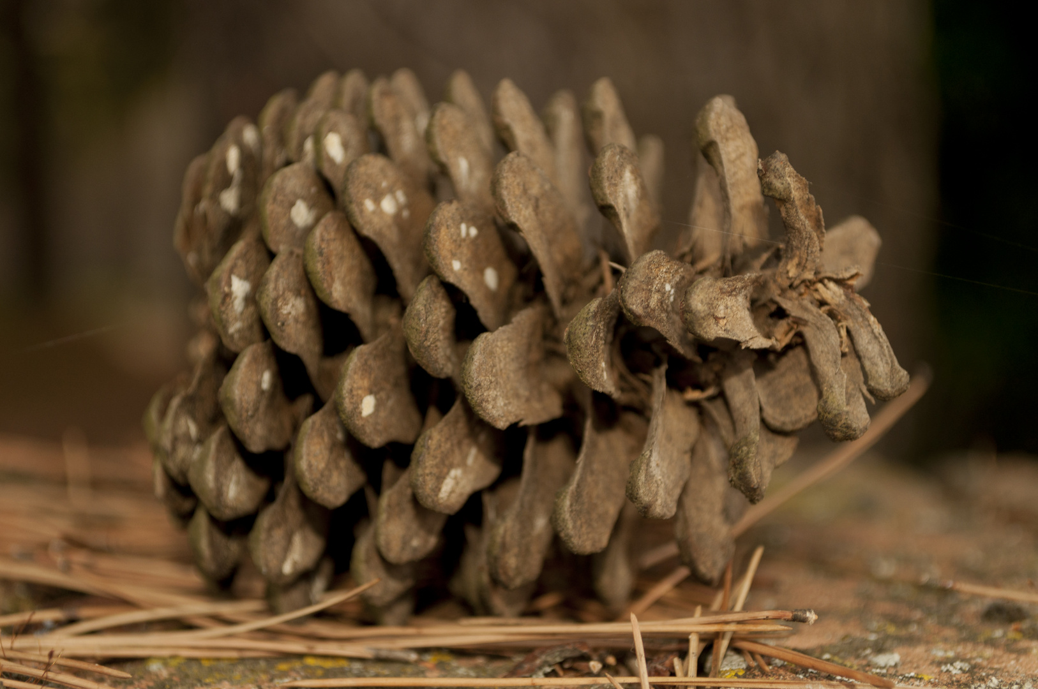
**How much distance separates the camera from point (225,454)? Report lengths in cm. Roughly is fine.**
14cm

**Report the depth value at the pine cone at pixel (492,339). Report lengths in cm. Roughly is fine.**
12cm

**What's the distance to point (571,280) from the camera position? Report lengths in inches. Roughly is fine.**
5in

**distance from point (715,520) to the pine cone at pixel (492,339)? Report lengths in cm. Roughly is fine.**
4cm

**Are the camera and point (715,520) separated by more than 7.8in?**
no

